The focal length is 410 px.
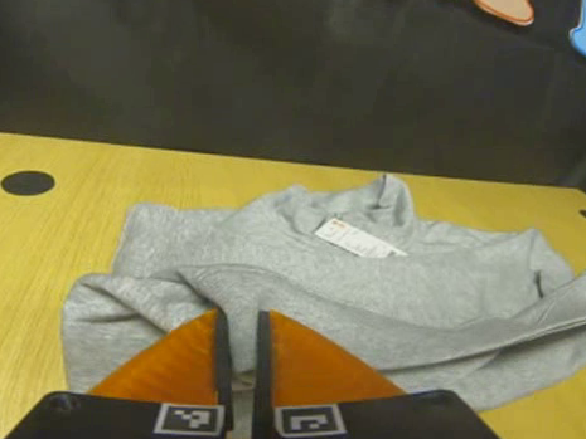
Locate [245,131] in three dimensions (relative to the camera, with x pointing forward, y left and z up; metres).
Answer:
(0.542, 0.066, 0.138)

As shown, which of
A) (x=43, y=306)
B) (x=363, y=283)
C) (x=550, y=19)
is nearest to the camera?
(x=43, y=306)

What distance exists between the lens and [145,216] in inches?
13.25

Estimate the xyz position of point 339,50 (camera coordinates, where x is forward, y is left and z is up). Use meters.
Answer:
(0.481, -0.065, 0.248)

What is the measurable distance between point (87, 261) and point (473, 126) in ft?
1.818

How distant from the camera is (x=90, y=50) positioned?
435 mm

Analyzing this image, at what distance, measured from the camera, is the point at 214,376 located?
105 millimetres

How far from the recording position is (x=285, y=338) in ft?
0.428

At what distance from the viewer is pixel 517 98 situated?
539 millimetres

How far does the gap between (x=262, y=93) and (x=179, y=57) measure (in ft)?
0.410

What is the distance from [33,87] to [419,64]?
535 millimetres

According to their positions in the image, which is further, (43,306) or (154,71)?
(154,71)

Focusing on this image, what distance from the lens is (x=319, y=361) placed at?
11.7 centimetres

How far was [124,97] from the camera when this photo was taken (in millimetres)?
488

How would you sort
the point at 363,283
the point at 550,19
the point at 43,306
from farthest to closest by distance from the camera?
the point at 550,19 > the point at 363,283 > the point at 43,306

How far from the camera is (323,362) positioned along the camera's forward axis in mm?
115

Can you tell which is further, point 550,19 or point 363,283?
point 550,19

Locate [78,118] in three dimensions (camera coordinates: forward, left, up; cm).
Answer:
(48.7, 29.8, 15.3)

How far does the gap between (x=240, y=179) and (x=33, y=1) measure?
0.389m

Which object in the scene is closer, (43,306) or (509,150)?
(43,306)

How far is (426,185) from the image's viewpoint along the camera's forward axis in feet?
1.884

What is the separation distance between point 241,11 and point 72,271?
1.312ft

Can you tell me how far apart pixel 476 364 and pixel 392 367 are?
68 millimetres
